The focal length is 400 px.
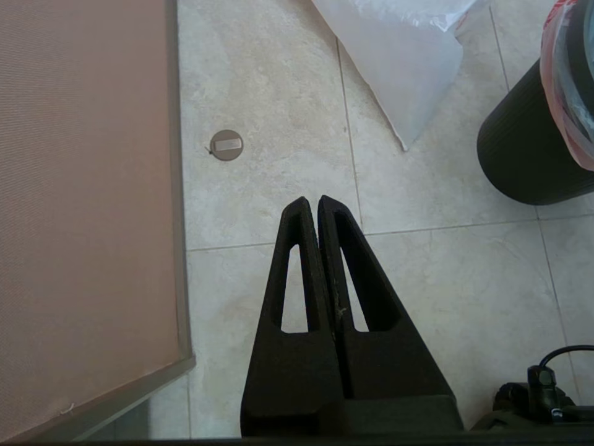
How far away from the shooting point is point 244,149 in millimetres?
703

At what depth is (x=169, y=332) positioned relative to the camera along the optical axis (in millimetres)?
538

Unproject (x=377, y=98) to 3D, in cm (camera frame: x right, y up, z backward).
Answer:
(14.0, 22.1, -72.0)

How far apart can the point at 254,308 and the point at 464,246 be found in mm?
367

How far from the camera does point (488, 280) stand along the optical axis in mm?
679

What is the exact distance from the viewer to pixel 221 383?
24.07 inches

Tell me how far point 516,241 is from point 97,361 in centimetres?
65.6

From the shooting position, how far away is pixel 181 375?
550 millimetres

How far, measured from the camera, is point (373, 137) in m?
0.724

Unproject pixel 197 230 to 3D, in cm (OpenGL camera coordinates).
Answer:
(-16.7, -1.3, -66.2)

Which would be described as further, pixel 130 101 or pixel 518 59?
pixel 518 59

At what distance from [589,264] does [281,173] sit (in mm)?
544

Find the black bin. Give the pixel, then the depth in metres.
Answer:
[529, 160], 0.618 metres

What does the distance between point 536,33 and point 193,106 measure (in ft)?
2.251

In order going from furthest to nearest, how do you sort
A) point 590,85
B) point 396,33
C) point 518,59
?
point 518,59
point 396,33
point 590,85

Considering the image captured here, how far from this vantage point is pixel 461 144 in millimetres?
734

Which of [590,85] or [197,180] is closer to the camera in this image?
[590,85]

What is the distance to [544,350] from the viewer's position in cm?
66.1
